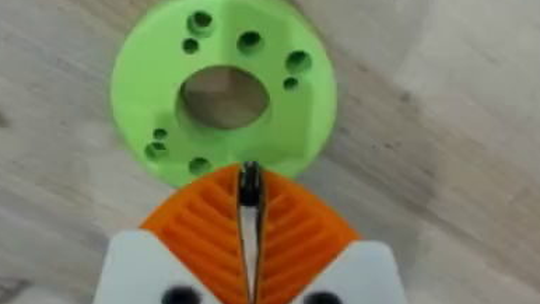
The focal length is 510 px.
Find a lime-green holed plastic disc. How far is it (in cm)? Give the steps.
Position in the image: (223, 24)
Edges: (112, 92), (332, 73)
Size in the image = sqrt((332 - 112)^2 + (92 - 73)^2) = 221 px
Actual size ≈ 8.4 cm
Depth = focal length * actual size / size in the image = 510 * 8.4 / 221 = 19.4 cm
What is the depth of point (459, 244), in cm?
26.7
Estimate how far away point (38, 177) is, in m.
0.24
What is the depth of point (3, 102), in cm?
22.2
